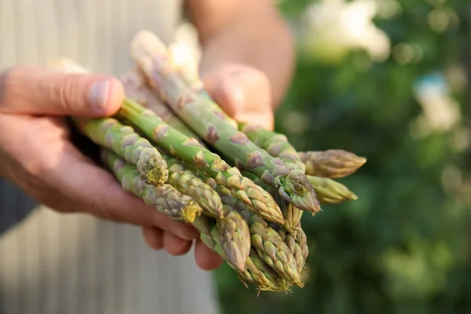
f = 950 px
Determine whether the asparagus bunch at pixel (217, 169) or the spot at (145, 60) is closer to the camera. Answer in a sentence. The asparagus bunch at pixel (217, 169) is nearer.
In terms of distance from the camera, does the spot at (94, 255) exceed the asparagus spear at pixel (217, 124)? yes
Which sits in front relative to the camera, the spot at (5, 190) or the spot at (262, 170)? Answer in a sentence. The closer one is the spot at (262, 170).
